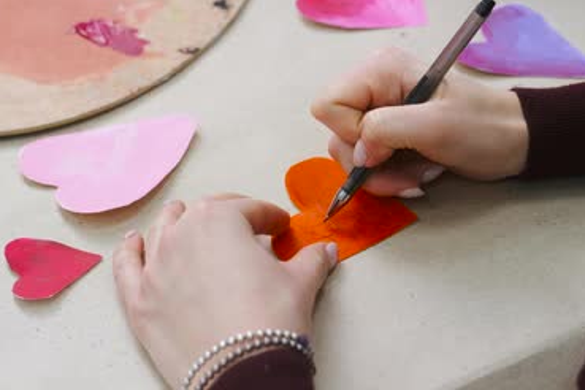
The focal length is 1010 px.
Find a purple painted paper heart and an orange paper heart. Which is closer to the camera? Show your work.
Purple painted paper heart: at (527, 48), depth: about 60.0 cm
Orange paper heart: at (341, 225), depth: about 51.5 cm
Depths: 51.5 < 60.0
Closer: orange paper heart
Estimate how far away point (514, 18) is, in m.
0.62
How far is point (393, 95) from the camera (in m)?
0.53
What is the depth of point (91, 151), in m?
0.56
